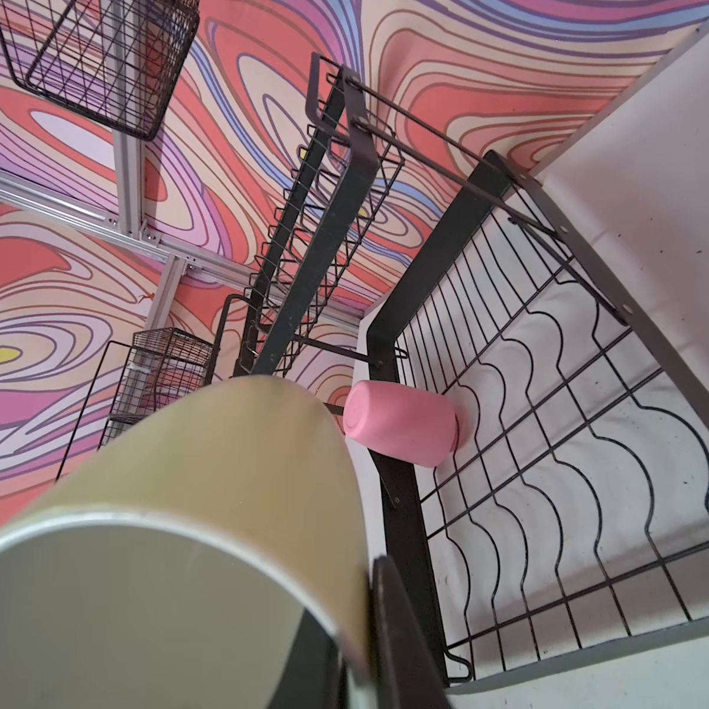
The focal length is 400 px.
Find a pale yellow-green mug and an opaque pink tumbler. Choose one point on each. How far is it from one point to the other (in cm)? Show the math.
Pale yellow-green mug: at (67, 607), depth ≈ 9.6 cm
Opaque pink tumbler: at (398, 419), depth ≈ 39.8 cm
Difference in the image plane ≈ 11.7 cm
Depth difference = 39.8 - 9.6 = 30.2 cm
Distance = √(difference in the image plane² + depth difference²) = √(11.7² + 30.2²) = 32.4 cm
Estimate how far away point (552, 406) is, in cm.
32.2
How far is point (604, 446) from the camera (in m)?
0.28
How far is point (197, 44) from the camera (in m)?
0.44
